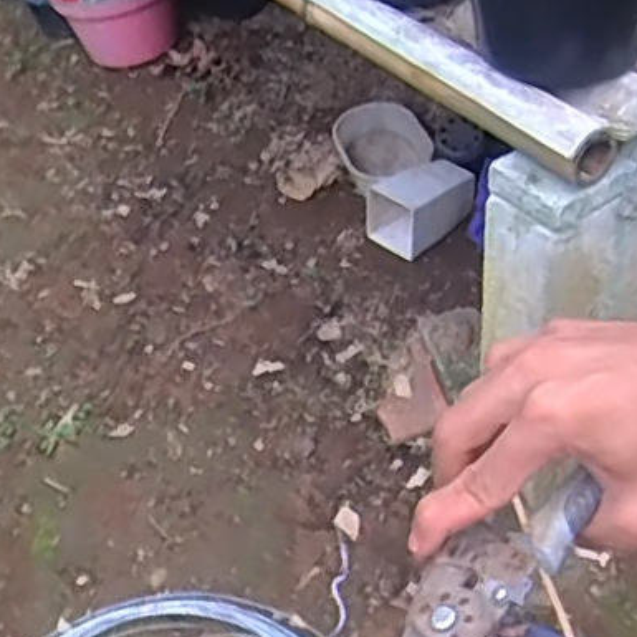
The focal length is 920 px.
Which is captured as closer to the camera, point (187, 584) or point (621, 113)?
point (621, 113)

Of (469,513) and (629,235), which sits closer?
(469,513)

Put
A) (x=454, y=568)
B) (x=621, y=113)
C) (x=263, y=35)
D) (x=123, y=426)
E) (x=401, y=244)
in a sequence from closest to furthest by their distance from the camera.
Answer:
(x=454, y=568)
(x=621, y=113)
(x=123, y=426)
(x=401, y=244)
(x=263, y=35)

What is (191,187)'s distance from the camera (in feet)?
4.590

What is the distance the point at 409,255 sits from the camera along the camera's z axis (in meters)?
1.225

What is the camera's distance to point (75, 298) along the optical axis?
1247 millimetres

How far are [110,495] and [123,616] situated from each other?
0.140 meters

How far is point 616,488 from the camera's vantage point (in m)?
0.370

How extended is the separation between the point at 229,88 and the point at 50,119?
305 mm

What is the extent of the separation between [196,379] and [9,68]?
91.8 centimetres

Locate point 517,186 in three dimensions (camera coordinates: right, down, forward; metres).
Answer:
(0.148, -0.098, 0.672)

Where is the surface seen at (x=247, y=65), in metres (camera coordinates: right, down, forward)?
(-0.126, -0.451, 1.635)

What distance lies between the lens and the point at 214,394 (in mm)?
1105

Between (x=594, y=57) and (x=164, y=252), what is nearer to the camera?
(x=594, y=57)

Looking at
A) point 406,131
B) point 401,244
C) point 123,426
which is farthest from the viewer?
point 406,131

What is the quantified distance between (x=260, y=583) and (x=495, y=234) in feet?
1.408

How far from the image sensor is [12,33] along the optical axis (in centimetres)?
184.6

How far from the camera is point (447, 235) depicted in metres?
1.235

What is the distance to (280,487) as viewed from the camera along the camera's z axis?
995mm

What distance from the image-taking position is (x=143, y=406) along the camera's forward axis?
3.603 feet

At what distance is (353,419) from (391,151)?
1.624 ft

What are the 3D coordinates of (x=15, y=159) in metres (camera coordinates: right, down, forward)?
(-0.481, -0.256, 1.512)

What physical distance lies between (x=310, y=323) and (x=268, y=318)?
2.13 inches
